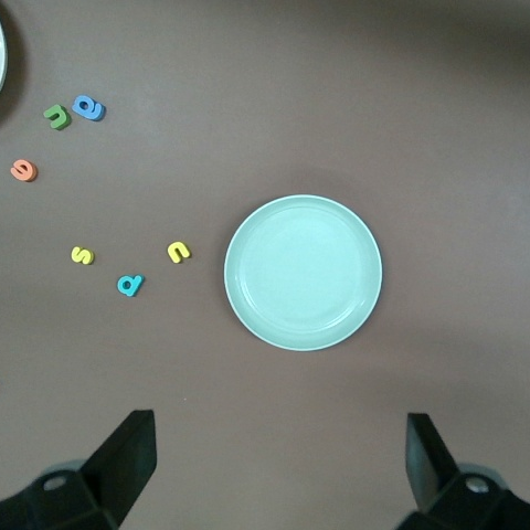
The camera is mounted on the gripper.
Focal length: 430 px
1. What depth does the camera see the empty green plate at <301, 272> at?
560 mm
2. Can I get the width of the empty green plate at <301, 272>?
203 mm
